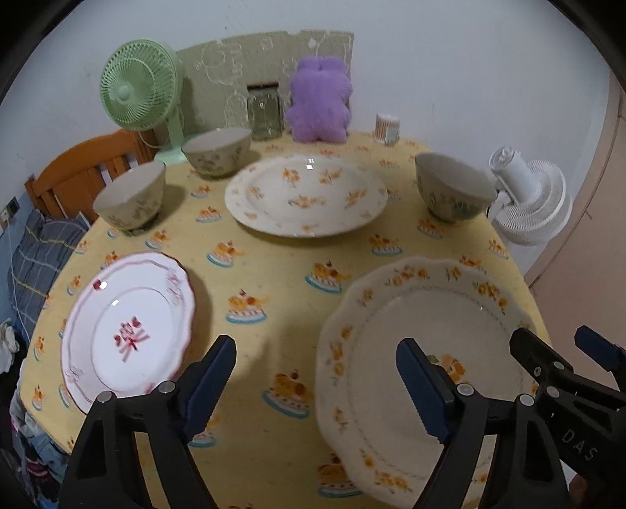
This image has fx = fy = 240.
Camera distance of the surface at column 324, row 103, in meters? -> 0.41
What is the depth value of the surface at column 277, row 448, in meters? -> 0.14
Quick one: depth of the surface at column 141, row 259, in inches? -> 8
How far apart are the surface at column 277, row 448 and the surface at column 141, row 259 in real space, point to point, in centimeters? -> 22
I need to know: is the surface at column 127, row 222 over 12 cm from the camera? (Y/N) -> Y
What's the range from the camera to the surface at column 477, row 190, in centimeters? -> 28
